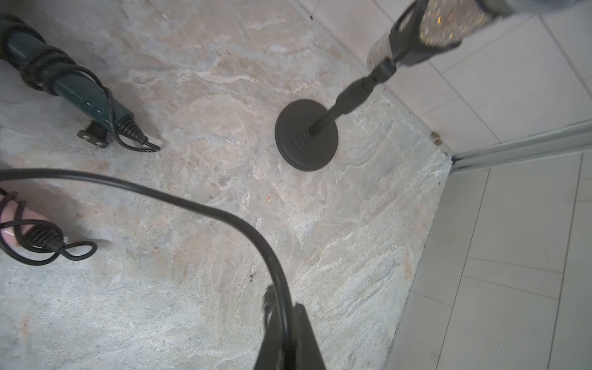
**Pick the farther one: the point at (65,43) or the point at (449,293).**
The point at (449,293).

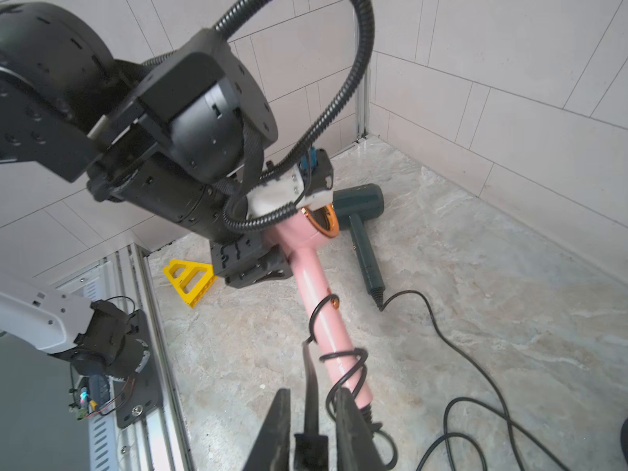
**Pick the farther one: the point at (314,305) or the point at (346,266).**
The point at (346,266).

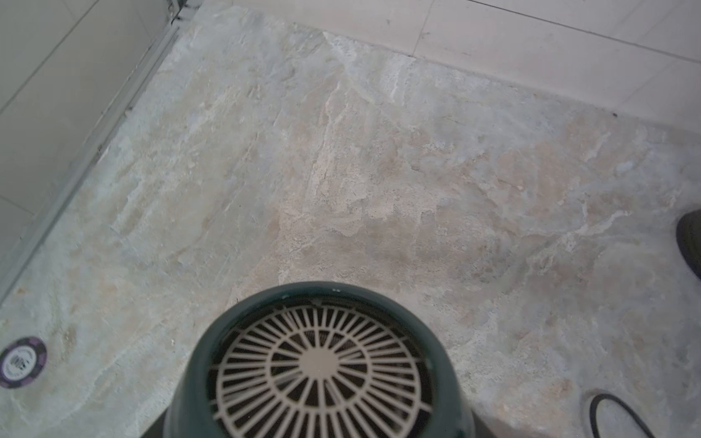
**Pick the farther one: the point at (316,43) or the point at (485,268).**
The point at (316,43).

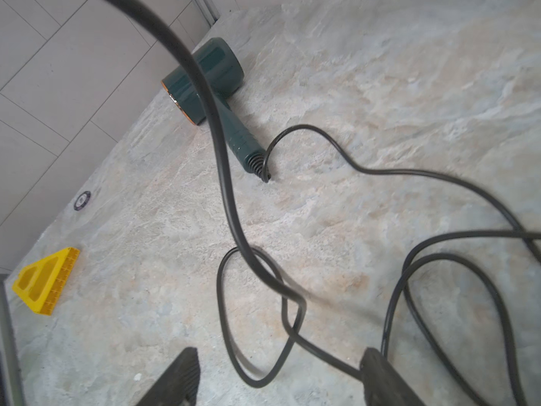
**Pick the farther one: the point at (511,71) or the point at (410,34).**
The point at (410,34).

